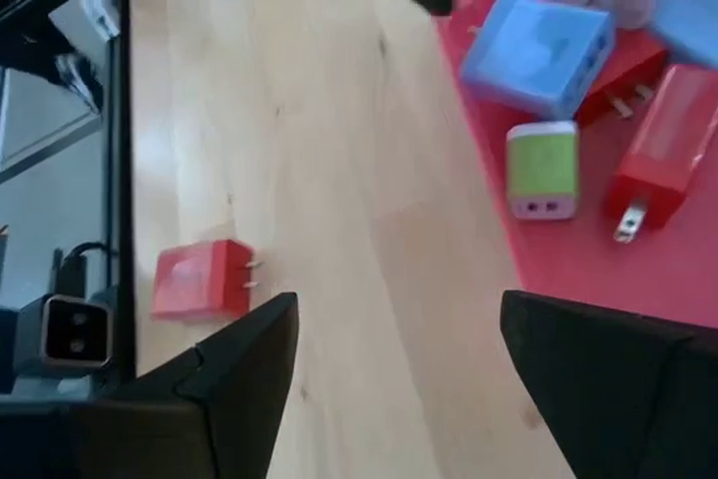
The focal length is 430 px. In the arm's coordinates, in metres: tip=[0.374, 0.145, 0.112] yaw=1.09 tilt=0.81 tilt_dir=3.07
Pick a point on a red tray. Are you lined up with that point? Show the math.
Red tray: pixel (700, 273)
Spot straight below the gripper: (481, 357)
Error right in the picture ≈ 0.100 m
Error up in the picture ≈ 0.033 m
Picture right, in the arm's axes = (cos(yaw), sin(yaw)) = (cos(1.09), sin(1.09)) = (0.462, 0.887)
Picture up, in the arm's axes = (-sin(yaw), cos(yaw)) = (-0.887, 0.462)
Move = error right · picture right + error up · picture up = 0.100 · (0.462, 0.887) + 0.033 · (-0.887, 0.462) = (0.017, 0.104) m
Target = tip + move = (0.374, 0.145) + (0.017, 0.104) = (0.391, 0.249) m
Length of the move = √(0.017² + 0.104²) = 0.105 m
Lined up (within 0.02 m)? 0.105 ≥ 0.02, so no
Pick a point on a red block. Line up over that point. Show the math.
Red block: pixel (202, 277)
Spot straight below the gripper: (481, 357)
Error right in the picture ≈ -0.158 m
Error up in the picture ≈ 0.050 m
Picture right, in the arm's axes = (cos(yaw), sin(yaw)) = (cos(1.09), sin(1.09)) = (0.462, 0.887)
Picture up, in the arm's axes = (-sin(yaw), cos(yaw)) = (-0.887, 0.462)
Move = error right · picture right + error up · picture up = -0.158 · (0.462, 0.887) + 0.050 · (-0.887, 0.462) = (-0.117, -0.117) m
Target = tip + move = (0.374, 0.145) + (-0.117, -0.117) = (0.257, 0.028) m
Length of the move = √((-0.117)² + (-0.117)²) = 0.165 m
Lined up before moving (within 0.02 m)? 0.165 ≥ 0.02, so no
